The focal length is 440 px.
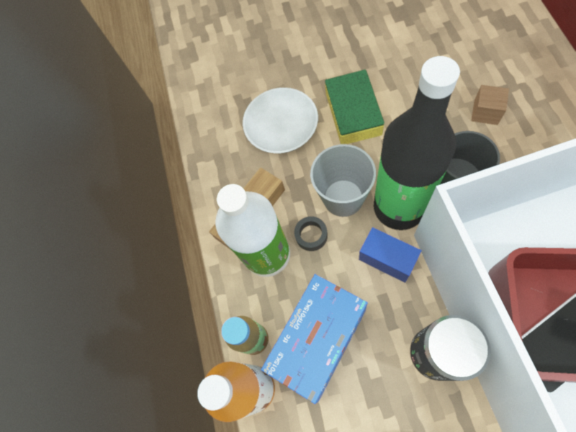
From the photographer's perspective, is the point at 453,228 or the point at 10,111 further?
the point at 10,111

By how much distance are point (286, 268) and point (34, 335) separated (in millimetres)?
361

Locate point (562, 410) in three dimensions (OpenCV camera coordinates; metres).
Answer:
(0.328, 0.233, 0.525)

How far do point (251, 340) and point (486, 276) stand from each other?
268 mm

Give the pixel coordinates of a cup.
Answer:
[343, 178]

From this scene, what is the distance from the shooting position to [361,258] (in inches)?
23.94

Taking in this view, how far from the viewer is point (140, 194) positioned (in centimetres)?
121.1

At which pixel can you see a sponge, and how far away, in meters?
[354, 107], 0.669 meters

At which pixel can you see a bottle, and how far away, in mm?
(417, 149), 437 mm

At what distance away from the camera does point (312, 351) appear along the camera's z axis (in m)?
0.514

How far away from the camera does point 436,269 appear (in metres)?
0.570

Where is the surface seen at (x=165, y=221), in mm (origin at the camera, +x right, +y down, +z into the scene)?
(-381, 17, 1372)

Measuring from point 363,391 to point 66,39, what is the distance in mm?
1002

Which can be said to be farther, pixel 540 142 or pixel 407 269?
pixel 540 142

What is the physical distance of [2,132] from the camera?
2.216 feet

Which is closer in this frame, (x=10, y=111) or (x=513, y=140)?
(x=513, y=140)

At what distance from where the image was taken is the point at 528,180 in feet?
1.725

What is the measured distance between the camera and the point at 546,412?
0.386 metres

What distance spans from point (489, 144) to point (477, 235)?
126 mm

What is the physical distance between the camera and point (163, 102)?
65.20 inches
